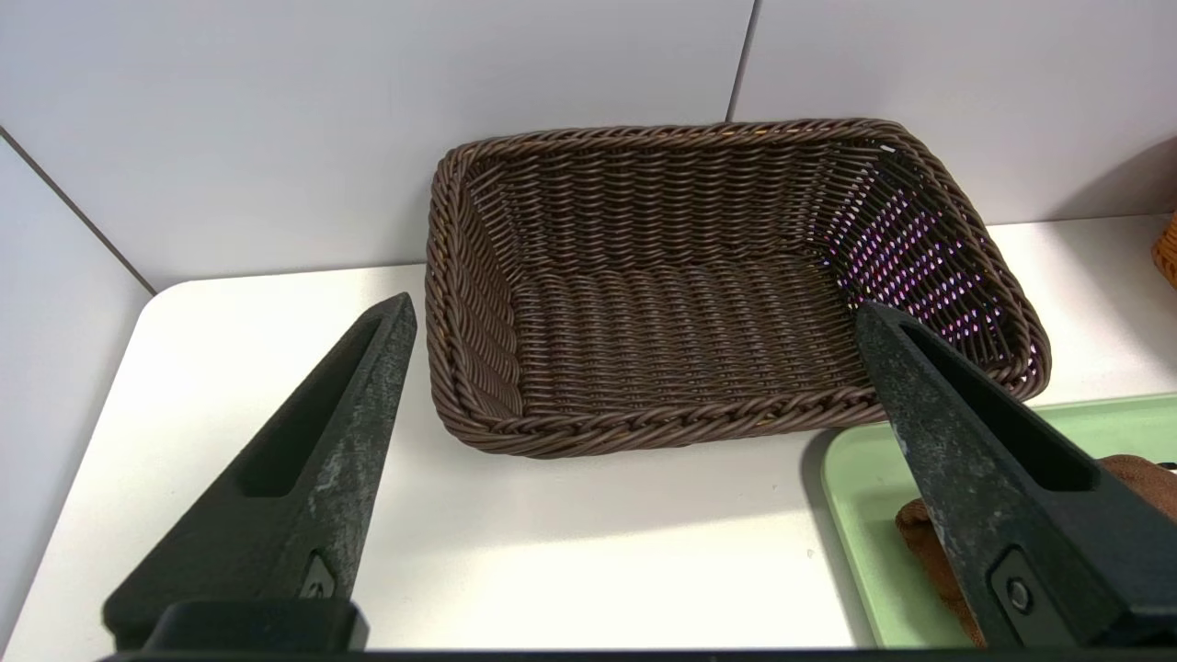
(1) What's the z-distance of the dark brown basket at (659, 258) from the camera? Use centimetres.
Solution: 41.7 centimetres
